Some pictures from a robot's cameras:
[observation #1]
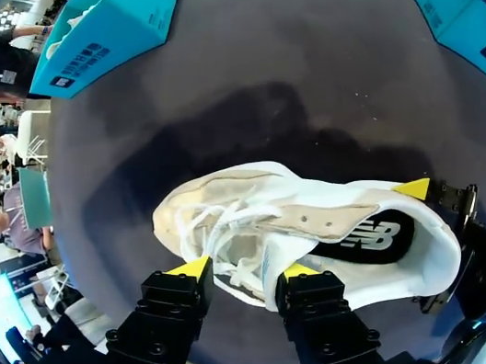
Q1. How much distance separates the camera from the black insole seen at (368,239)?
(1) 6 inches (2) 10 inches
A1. (1) 6 inches

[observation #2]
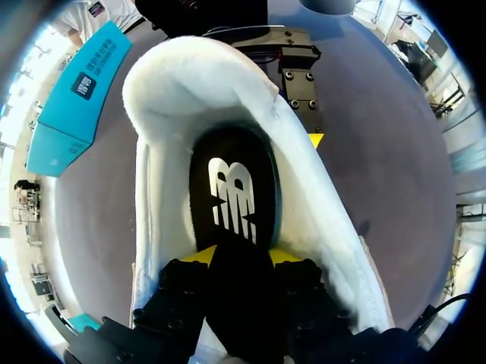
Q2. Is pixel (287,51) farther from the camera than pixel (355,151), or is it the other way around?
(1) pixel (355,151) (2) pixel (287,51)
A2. (1) pixel (355,151)

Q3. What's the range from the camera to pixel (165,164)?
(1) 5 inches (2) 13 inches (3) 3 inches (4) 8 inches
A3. (3) 3 inches

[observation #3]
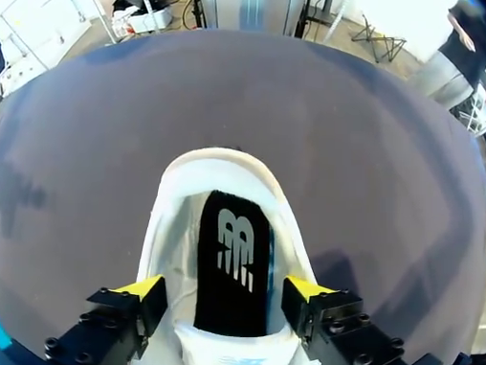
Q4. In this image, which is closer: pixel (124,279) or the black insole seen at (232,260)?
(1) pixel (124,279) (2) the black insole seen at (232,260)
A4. (2) the black insole seen at (232,260)

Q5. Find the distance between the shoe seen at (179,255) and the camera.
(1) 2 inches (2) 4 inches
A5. (2) 4 inches

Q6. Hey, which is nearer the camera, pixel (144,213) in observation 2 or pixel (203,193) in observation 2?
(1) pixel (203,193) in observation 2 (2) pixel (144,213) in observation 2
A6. (2) pixel (144,213) in observation 2

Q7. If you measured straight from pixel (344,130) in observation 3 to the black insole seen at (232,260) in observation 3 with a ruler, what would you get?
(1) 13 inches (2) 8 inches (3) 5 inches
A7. (2) 8 inches

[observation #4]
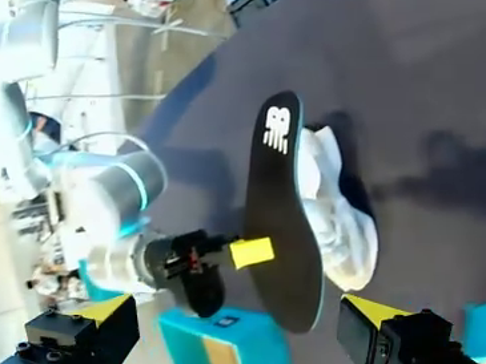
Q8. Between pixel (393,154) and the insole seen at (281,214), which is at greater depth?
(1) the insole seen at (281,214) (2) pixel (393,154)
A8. (2) pixel (393,154)

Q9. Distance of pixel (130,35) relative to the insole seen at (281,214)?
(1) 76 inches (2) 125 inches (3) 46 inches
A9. (2) 125 inches

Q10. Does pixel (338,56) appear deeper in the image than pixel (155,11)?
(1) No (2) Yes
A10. (1) No

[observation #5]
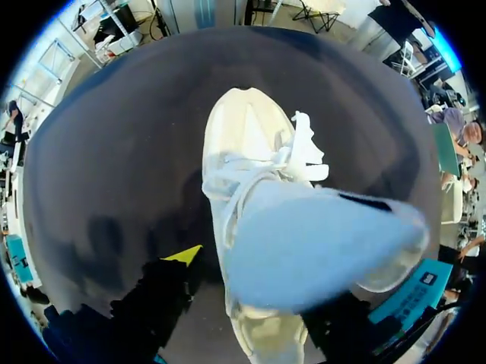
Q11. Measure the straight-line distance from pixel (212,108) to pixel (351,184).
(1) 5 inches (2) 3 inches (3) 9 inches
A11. (3) 9 inches

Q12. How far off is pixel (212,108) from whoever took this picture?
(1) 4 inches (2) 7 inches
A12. (2) 7 inches

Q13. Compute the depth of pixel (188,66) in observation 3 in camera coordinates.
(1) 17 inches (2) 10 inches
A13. (2) 10 inches

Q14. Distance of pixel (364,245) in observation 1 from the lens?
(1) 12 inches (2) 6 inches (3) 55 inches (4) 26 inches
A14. (2) 6 inches

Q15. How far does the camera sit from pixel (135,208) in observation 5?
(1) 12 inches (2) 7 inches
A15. (2) 7 inches

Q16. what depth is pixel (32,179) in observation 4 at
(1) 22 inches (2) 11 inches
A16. (1) 22 inches

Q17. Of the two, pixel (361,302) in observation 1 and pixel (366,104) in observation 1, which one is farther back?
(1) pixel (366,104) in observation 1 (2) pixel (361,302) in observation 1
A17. (1) pixel (366,104) in observation 1

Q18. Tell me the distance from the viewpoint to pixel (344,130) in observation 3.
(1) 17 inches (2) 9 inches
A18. (2) 9 inches

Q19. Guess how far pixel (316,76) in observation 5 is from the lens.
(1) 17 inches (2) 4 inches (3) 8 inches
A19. (3) 8 inches

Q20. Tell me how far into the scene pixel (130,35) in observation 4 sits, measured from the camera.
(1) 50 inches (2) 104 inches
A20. (2) 104 inches

